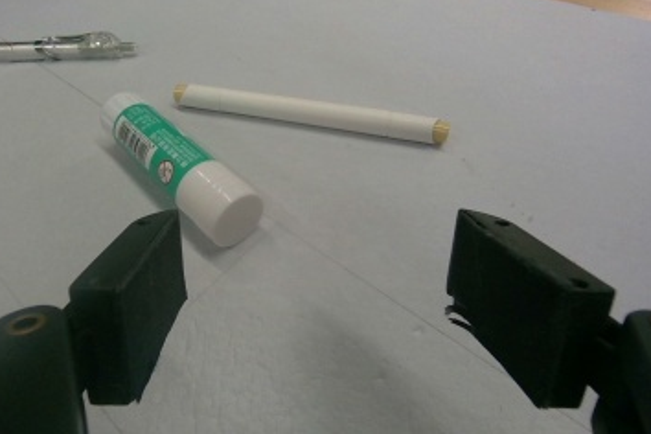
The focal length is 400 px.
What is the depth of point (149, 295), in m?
0.08
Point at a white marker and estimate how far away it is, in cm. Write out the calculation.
Pixel: (403, 125)
Edge pixels: (175, 91), (448, 133)
Size in pixels = sqrt((448 - 175)^2 + (133 - 91)^2) = 276 px
True size ≈ 14.4 cm
Depth = focal length * true size / size in pixels = 400 * 14.4 / 276 = 20.9 cm
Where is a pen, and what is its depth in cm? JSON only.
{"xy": [92, 45], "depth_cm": 26.1}
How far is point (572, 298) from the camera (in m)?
0.06
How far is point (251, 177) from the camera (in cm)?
19.0
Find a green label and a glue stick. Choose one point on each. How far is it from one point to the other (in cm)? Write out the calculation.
Green label: pixel (162, 149), depth ≈ 16.8 cm
Glue stick: pixel (214, 197), depth ≈ 15.1 cm
Difference across the image ≈ 3.2 cm
Depth difference = 16.8 - 15.1 = 1.7 cm
Distance = sqrt(difference across the image^2 + depth difference^2) = sqrt(3.2^2 + 1.7^2) = 3.6 cm
